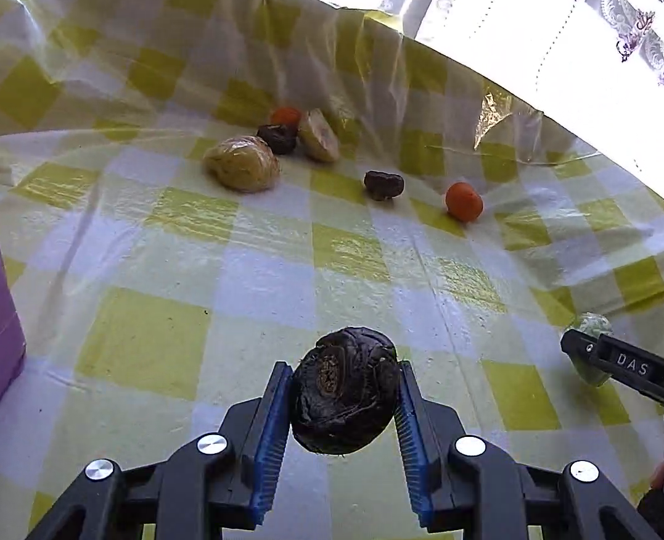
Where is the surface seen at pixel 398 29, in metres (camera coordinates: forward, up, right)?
(0.429, 0.321, 0.086)

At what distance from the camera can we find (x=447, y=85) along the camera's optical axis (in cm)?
43.9

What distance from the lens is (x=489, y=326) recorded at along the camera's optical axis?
27.1 centimetres

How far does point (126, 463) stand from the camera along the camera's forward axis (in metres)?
0.115

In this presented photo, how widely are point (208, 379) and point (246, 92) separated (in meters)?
0.358

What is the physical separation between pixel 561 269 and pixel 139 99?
0.501m

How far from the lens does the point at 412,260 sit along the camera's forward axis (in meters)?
0.304

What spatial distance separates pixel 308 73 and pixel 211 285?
1.030ft

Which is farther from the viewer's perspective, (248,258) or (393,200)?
(393,200)

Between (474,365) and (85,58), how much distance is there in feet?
1.524

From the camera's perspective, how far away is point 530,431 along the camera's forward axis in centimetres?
19.9

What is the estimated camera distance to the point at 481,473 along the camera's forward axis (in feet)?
0.208

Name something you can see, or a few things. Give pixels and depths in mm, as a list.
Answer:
- dark wrinkled fruit (345, 389): 108 mm
- bench (145, 340): 161 mm

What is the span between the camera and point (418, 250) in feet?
1.064

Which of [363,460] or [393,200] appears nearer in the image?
[363,460]

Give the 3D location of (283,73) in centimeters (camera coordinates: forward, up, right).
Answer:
(40.2, 23.0, -5.8)

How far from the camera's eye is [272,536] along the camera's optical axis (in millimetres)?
115

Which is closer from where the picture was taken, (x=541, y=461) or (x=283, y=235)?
(x=541, y=461)
